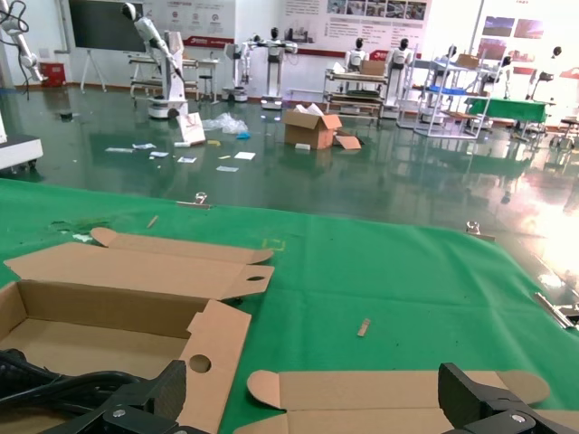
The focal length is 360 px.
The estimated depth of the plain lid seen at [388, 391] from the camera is 0.36 m.
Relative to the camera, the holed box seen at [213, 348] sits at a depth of 0.33 m.
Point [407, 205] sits 2.83 m from the camera.
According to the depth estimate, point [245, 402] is 0.34 m from the camera.
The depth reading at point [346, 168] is 3.52 m.
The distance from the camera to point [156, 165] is 3.17 m.
